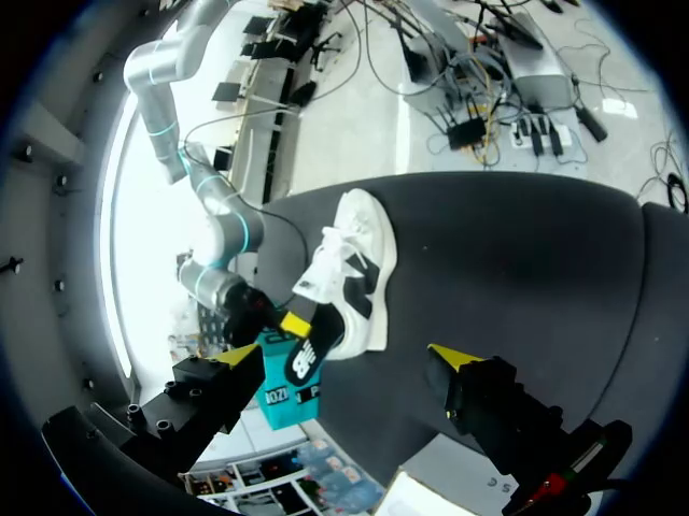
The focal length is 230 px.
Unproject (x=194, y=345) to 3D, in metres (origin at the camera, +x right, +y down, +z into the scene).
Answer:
(-2.319, 1.264, 2.782)

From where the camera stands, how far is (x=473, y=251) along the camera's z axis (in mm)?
257

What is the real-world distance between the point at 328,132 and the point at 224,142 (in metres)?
1.73

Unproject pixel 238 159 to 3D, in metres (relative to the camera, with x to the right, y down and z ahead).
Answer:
(-1.552, -1.521, 2.811)

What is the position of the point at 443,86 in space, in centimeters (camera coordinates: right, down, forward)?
(41.6, -75.3, 67.8)

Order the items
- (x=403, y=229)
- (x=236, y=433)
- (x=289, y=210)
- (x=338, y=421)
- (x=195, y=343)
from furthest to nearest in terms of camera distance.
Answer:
(x=195, y=343) → (x=236, y=433) → (x=289, y=210) → (x=338, y=421) → (x=403, y=229)

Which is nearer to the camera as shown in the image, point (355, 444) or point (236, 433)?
point (355, 444)

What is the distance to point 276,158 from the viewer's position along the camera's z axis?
3115mm

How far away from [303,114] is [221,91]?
1.25 metres

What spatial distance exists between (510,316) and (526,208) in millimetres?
130

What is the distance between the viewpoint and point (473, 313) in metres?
0.26

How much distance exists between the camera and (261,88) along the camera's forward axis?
2.70 meters

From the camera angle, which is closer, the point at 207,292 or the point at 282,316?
the point at 282,316

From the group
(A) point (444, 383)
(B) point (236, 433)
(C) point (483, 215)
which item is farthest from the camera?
(B) point (236, 433)

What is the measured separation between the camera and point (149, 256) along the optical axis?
88.55 inches

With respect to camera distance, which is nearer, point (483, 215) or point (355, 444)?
point (483, 215)

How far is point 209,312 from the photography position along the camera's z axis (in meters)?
2.55

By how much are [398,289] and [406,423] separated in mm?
254

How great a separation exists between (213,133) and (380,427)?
356.0cm

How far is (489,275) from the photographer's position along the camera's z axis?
9.41 inches

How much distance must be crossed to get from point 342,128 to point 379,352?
1.93 m

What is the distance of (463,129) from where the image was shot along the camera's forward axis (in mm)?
793

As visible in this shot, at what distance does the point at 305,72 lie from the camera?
8.194 ft
